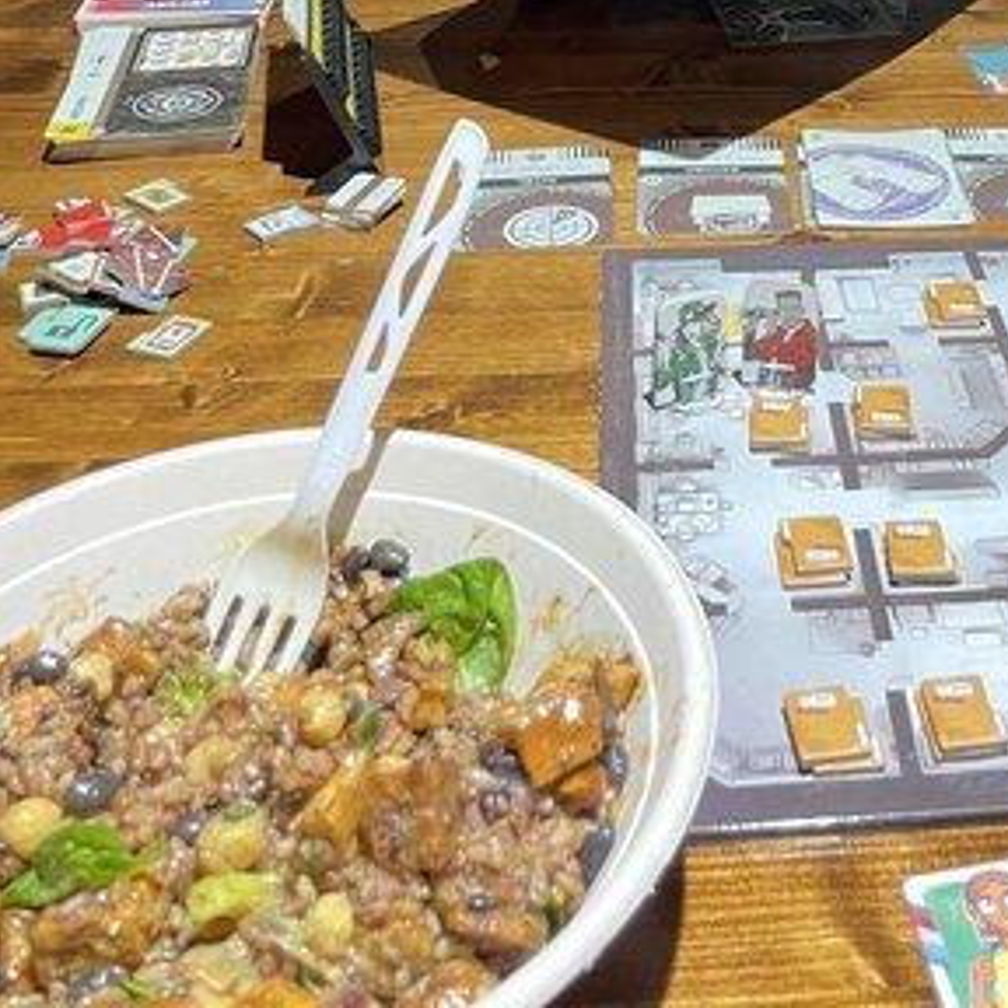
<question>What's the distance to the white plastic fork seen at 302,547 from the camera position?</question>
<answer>I'd estimate 68 centimeters.</answer>
